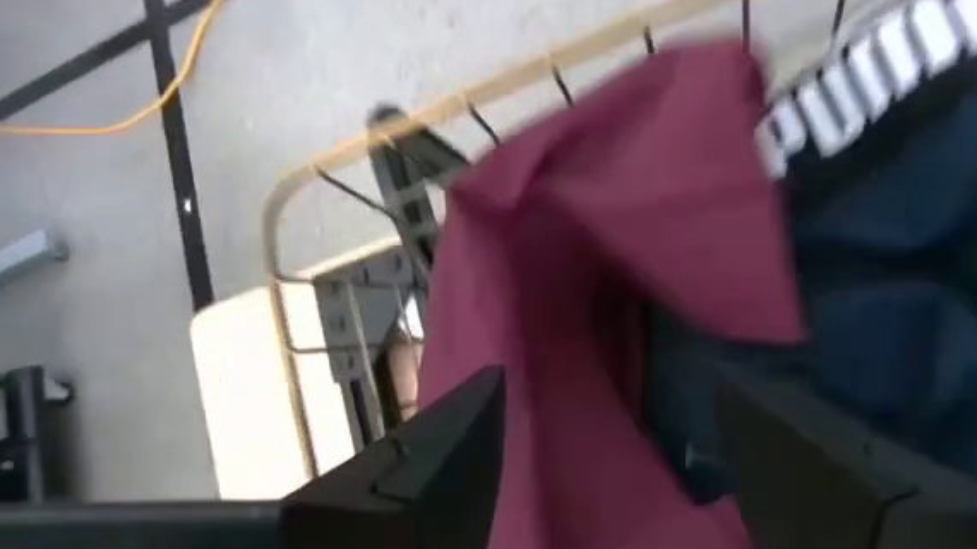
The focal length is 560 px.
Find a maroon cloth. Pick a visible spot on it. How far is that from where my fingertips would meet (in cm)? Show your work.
Where the fingertips would meet: pixel (604, 382), depth ≈ 11.0 cm
Maroon cloth: pixel (614, 211), depth ≈ 16.3 cm
Ahead = object depth − fingertip depth = 16.3 − 11.0 = 5.3 cm
Right of the fingertips ≈ 0.8 cm
Down from the fingertips ≈ -4.0 cm
Straight-line distance = √(ahead² + right² + down²) = √(5.3² + 0.8² + (-4.0)²) = 6.7 cm
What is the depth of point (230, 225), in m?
1.51
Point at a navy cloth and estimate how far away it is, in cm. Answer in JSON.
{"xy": [947, 237], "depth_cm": 13.4}
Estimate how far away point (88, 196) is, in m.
1.68
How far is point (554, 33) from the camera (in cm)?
126.6
